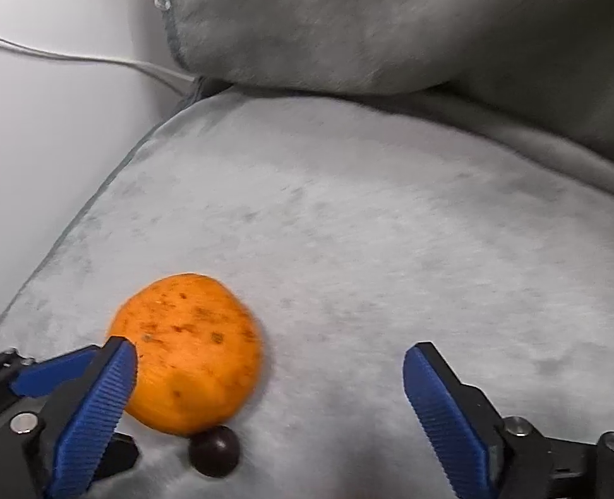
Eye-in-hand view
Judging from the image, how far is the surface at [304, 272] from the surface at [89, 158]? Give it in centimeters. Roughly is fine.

22 centimeters

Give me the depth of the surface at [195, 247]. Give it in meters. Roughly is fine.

0.22 meters

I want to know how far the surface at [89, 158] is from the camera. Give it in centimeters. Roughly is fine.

29 centimeters

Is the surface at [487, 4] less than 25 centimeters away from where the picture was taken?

Yes

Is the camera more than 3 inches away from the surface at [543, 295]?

Yes

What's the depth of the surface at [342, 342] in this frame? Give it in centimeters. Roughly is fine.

17 centimeters

